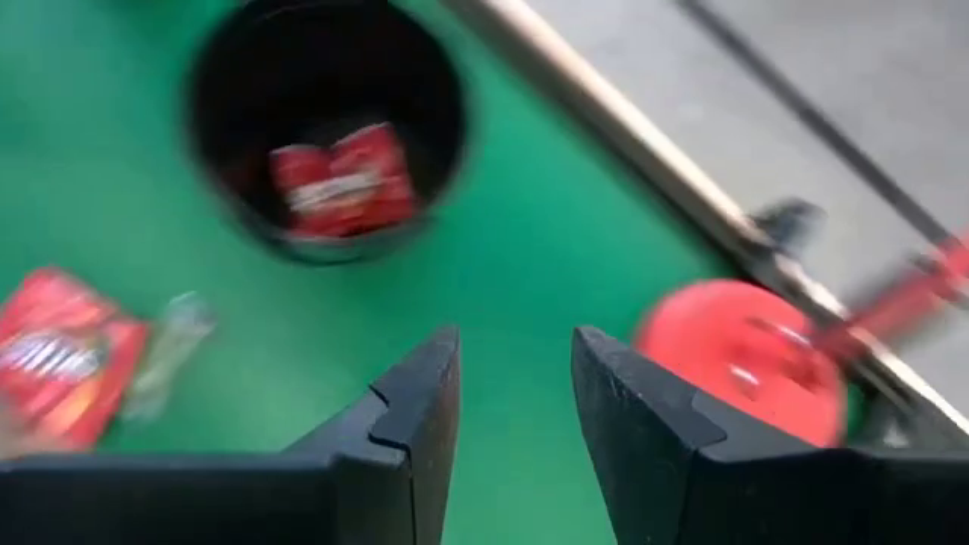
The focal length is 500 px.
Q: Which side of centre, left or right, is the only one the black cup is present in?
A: left
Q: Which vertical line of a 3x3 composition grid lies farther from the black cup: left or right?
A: right
